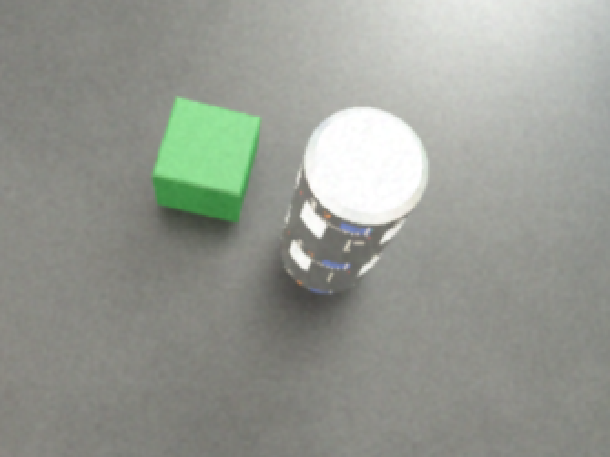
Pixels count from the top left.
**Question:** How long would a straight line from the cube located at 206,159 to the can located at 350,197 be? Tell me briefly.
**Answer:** Somewhere around 0.12 meters.

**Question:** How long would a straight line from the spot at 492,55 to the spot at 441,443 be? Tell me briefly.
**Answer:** Somewhere around 0.25 meters.

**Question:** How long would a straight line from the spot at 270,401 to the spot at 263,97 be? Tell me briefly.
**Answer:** Somewhere around 0.18 meters.

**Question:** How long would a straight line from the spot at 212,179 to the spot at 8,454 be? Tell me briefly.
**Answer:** Somewhere around 0.17 meters.

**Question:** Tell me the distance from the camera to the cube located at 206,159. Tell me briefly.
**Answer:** The cube located at 206,159 sits about 0.42 meters away.

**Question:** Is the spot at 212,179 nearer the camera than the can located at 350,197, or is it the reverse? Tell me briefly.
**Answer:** I'd say the can located at 350,197.

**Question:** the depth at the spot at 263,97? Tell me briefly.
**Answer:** Depth: 0.48 meters.

